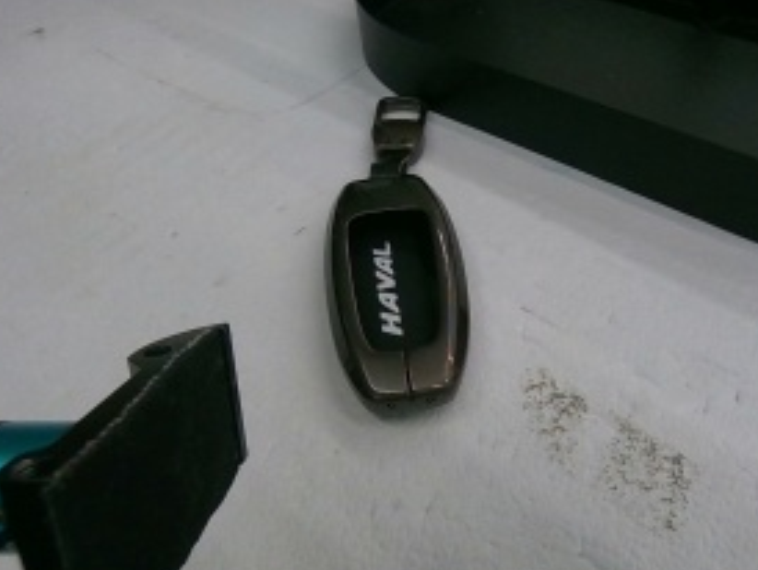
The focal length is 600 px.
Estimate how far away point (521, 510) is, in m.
0.15
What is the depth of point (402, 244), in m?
0.18
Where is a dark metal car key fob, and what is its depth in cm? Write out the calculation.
Pixel: (396, 294)
Opposite edges: (328, 262), (454, 244)
Size in pixels = √((454 - 328)² + (262 - 244)²) = 127 px
Real size ≈ 3.8 cm
Depth = focal length · real size / size in pixels = 600 · 3.8 / 127 = 18.0 cm
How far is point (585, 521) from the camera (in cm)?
14.4
